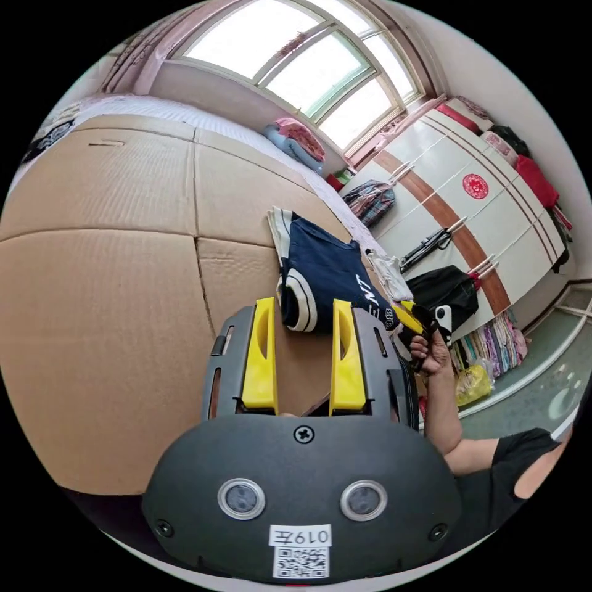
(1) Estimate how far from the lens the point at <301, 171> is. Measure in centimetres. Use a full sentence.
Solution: The depth of the point at <301, 171> is 122 centimetres.
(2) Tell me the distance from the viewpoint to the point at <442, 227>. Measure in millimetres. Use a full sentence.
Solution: In this image, the depth of the point at <442, 227> is roughly 1539 millimetres.
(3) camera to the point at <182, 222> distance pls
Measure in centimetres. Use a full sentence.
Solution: Seen from the camera, the point at <182, 222> lies at a depth of 20 centimetres.
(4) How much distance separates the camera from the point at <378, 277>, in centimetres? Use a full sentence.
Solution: The camera sees the point at <378, 277> at a depth of 73 centimetres.
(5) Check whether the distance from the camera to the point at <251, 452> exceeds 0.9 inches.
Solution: yes
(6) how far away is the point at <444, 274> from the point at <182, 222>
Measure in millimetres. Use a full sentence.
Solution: The distance separating the point at <182, 222> and the point at <444, 274> is roughly 2191 millimetres.
